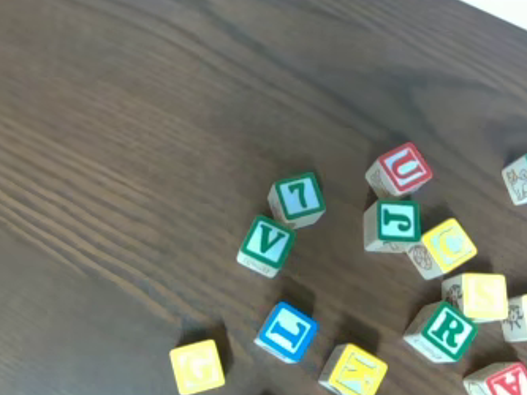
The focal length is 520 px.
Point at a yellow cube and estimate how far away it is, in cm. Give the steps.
Location: (197, 370)
Edges: (191, 345), (203, 391)
Size in pixels = √((203 − 191)² + (391 − 345)²) = 48 px
Actual size ≈ 3.0 cm
Depth = focal length × actual size ÷ size in pixels = 520 × 3.0 ÷ 48 = 32.5 cm
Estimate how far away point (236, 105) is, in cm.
40.4
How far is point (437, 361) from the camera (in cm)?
35.4
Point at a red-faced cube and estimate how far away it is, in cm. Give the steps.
Location: (398, 174)
Edges: (385, 153), (409, 192)
Size in pixels = √((409 − 385)² + (192 − 153)²) = 46 px
Actual size ≈ 3.2 cm
Depth = focal length × actual size ÷ size in pixels = 520 × 3.2 ÷ 46 = 36.2 cm
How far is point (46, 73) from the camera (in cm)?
40.7
